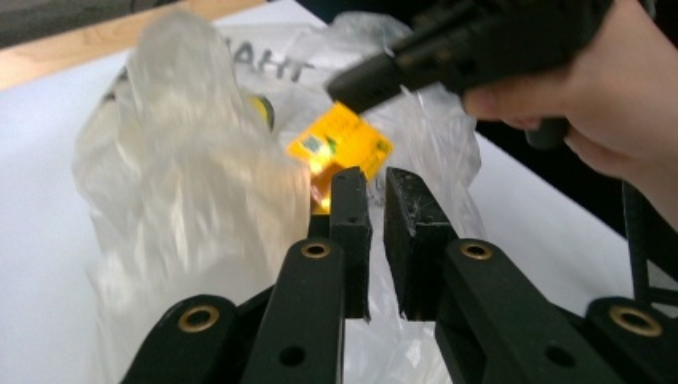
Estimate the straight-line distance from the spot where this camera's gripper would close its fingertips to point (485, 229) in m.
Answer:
0.244

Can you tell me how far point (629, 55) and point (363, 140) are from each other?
12.1 cm

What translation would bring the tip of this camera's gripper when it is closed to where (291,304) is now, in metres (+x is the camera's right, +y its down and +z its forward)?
(-0.018, 0.017, -0.053)

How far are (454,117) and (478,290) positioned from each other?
0.268 meters

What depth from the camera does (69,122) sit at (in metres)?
0.255

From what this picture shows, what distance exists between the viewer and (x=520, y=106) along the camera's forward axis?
164mm

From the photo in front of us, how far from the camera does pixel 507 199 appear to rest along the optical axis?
352 millimetres

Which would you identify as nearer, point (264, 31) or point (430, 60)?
point (430, 60)

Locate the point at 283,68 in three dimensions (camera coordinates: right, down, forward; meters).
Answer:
(-0.047, -0.105, 0.293)

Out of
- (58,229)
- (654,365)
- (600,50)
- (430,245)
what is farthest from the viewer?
(58,229)

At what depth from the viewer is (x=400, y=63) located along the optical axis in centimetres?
16.9

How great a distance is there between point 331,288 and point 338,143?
4.50 inches

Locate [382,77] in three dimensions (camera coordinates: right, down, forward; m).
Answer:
(0.022, -0.058, 0.176)

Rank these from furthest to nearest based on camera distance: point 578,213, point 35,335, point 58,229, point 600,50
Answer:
point 578,213
point 58,229
point 35,335
point 600,50

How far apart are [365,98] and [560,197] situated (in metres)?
0.304

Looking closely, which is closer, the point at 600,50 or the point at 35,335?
the point at 600,50

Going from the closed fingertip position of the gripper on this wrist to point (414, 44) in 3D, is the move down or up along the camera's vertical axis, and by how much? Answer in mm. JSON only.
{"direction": "up", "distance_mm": 77}

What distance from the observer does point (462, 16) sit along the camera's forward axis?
0.169 meters

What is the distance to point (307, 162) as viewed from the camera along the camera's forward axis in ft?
0.512

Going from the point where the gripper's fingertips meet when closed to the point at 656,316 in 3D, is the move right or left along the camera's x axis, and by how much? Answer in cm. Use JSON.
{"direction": "right", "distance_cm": 4.4}

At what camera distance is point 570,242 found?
0.344m

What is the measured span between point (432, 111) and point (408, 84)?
0.146m

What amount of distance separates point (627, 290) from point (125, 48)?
21.29 inches

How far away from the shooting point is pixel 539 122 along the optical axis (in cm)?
20.6

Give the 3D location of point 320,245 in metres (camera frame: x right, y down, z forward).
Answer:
(-0.004, 0.012, 0.076)

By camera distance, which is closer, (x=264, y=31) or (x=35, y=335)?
(x=35, y=335)

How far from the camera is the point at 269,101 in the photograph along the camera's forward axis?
11.35 inches
